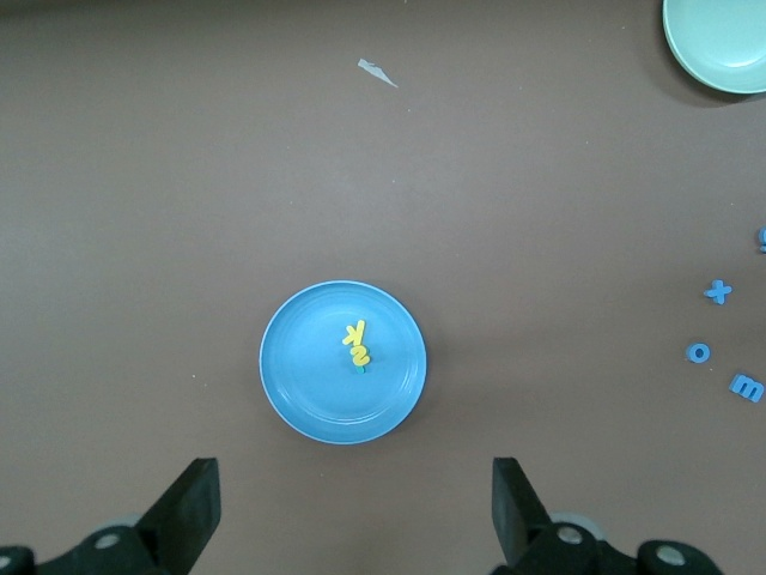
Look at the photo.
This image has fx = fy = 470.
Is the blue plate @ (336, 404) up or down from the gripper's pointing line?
down
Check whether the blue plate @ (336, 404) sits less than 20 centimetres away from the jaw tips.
no
